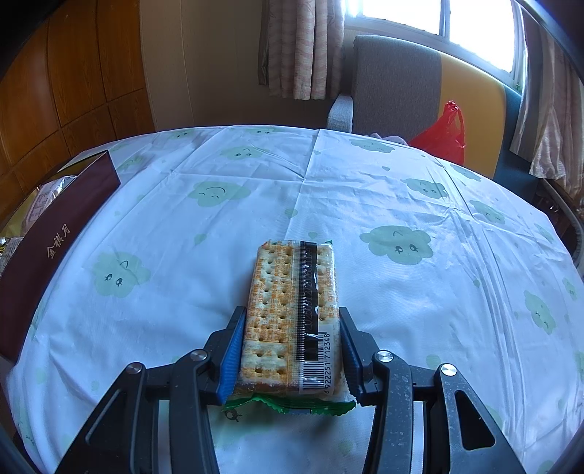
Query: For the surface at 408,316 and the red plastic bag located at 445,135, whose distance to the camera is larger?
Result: Probably the red plastic bag located at 445,135.
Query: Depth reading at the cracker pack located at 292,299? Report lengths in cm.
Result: It's 11.1cm away.
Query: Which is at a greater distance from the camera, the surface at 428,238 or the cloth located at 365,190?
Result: The cloth located at 365,190 sits farther back.
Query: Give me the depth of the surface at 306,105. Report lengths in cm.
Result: 103.3cm from the camera.
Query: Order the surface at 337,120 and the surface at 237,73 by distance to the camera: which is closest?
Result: The surface at 337,120, I think.
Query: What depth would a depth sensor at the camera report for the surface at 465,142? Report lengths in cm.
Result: It's about 41.4cm away.
